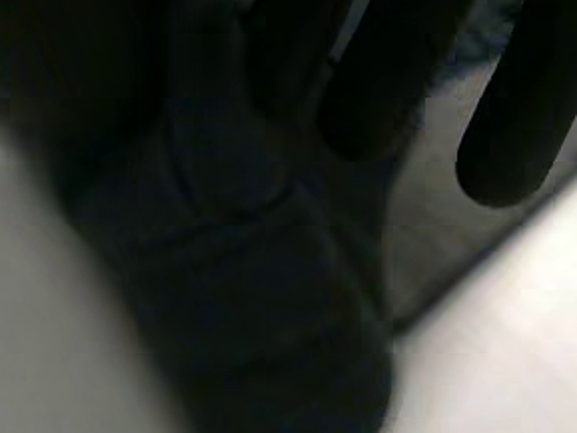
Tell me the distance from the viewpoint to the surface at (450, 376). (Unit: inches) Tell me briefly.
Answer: It's roughly 6.0 inches from the lens.
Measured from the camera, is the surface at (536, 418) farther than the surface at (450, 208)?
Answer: Nope
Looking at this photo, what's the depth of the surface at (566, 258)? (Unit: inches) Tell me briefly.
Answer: 7.9 inches or so.
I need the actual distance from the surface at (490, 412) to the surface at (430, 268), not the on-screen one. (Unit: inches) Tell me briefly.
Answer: Around 1.4 inches.
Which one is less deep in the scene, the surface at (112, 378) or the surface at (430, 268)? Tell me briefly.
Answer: The surface at (112, 378) is closest.
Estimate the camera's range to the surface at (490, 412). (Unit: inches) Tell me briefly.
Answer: It's about 5.9 inches away.
